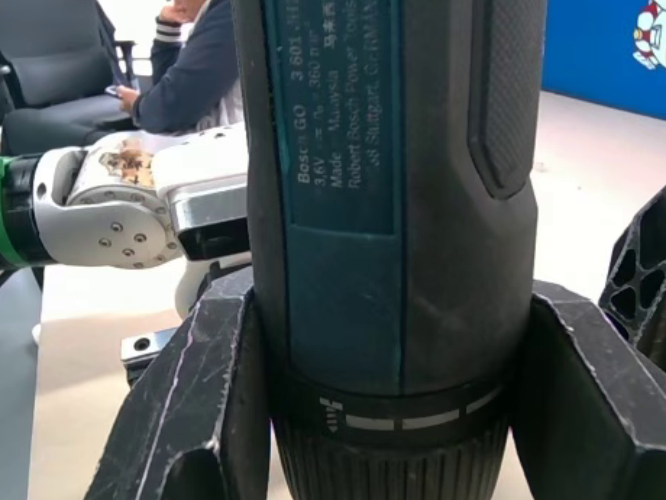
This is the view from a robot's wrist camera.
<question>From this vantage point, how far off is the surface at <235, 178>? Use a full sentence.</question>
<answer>Seen from the camera, the surface at <235, 178> lies at a depth of 6.7 in.</answer>
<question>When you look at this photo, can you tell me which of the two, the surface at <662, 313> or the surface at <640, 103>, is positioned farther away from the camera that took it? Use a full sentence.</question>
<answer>For the surface at <662, 313> versus the surface at <640, 103>, the deeper object is the surface at <640, 103>.</answer>
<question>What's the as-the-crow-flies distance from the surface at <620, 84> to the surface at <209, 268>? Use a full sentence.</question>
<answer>The distance from the surface at <620, 84> to the surface at <209, 268> is 20.3 in.</answer>
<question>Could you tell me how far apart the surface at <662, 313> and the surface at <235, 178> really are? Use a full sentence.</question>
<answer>Going straight from the surface at <662, 313> to the surface at <235, 178> covers 4.8 in.</answer>
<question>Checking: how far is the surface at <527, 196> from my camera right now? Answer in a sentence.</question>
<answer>The distance between the camera and the surface at <527, 196> comes out to 2.6 in.</answer>
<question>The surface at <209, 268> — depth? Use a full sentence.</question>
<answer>The distance from the camera to the surface at <209, 268> is 8.2 in.</answer>
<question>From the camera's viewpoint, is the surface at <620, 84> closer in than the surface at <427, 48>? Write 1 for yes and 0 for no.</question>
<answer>0</answer>
